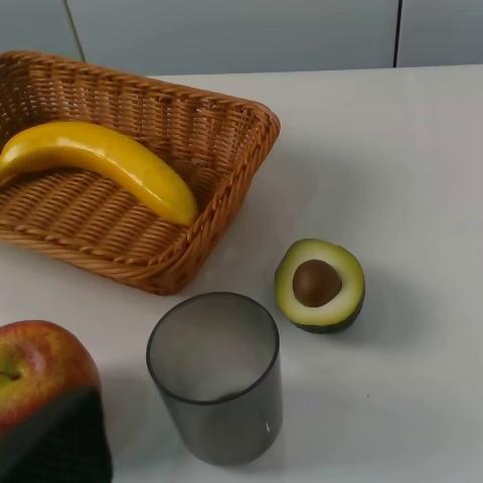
Query: Quick one: lateral offset from the jaws to the basket @ 216,215? Round it.
Result: Roughly 8cm to the left for the basket @ 216,215.
Query: Does aligning the hand with the banana @ 102,166 involve moving right?
Result: No.
Query: How far forward must the end effector still travel before its fingertips draw level with the basket @ 216,215? Round it.
Result: 31cm along the approach axis.
Query: What's the remaining forward stroke to the banana @ 102,166? Round it.
Result: The banana @ 102,166 is 39cm ahead.
